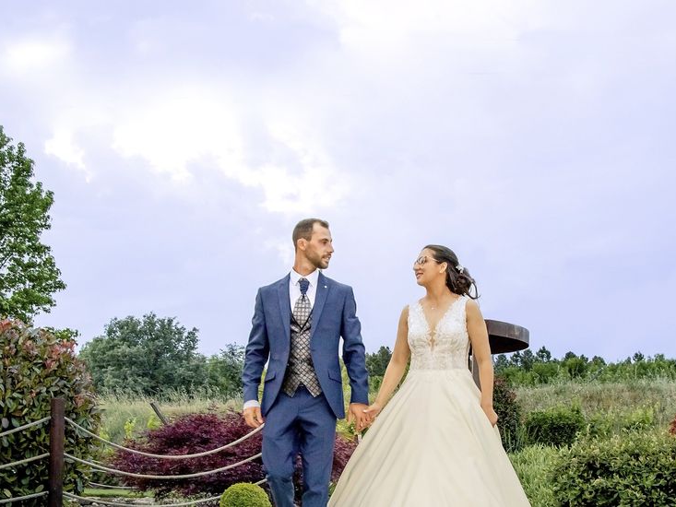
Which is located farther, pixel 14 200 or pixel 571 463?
pixel 14 200

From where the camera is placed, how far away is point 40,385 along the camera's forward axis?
773 cm

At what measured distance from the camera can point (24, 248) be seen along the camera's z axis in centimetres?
2411

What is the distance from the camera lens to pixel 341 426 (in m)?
13.0

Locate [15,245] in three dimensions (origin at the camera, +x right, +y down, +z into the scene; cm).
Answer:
(-902, -22, 2410)

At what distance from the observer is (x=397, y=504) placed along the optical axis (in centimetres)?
566

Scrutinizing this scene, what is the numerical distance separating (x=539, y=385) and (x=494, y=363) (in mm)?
5331

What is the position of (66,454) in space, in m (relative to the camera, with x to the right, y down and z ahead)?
(-2.45, 1.82, 7.78)

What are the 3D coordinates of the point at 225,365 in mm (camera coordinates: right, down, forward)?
(-4406, 4398, 33477)

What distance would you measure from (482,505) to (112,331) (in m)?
29.5

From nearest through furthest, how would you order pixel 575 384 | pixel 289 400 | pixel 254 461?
pixel 289 400 < pixel 254 461 < pixel 575 384

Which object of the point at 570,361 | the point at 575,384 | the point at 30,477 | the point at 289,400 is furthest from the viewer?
the point at 570,361

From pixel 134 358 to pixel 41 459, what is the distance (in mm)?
25291

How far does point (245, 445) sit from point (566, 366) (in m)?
19.8

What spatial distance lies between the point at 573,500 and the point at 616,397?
14.6 metres

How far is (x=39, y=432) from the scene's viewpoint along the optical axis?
768 centimetres

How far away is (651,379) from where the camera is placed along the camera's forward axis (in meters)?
24.2

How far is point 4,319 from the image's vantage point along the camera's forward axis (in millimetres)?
7981

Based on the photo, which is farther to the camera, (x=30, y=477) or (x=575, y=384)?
(x=575, y=384)

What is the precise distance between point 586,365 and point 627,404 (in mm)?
7261

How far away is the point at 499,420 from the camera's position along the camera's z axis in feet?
50.6

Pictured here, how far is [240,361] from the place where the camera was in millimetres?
33140

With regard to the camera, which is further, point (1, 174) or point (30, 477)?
point (1, 174)
